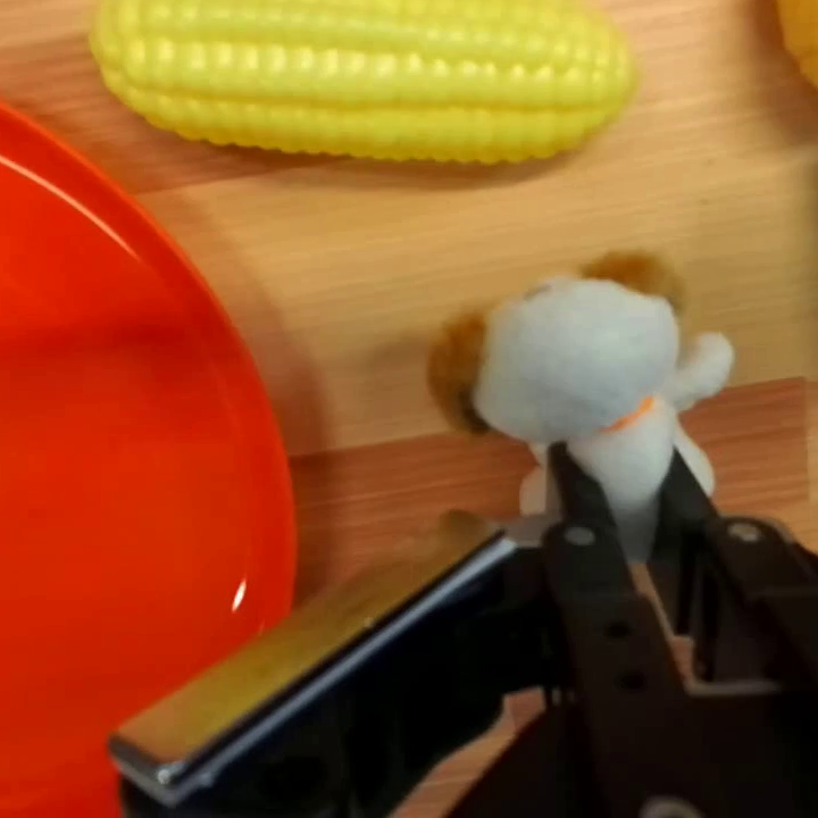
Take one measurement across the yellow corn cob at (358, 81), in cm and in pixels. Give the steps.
Physical span: about 9.1 cm
Endpoints: (105, 81), (634, 81)
Apparent span = 634 - 105 = 529 px
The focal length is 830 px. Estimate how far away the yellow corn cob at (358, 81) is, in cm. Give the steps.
Distance from the camera = focal length * physical span / apparent span = 830 * 9.1 / 529 = 14.3 cm
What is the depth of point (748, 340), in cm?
17.8
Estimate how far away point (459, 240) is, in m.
0.17
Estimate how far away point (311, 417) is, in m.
0.18
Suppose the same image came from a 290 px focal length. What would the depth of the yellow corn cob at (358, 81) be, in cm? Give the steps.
Distance from the camera = focal length * physical span / apparent span = 290 * 9.1 / 529 = 5.0 cm
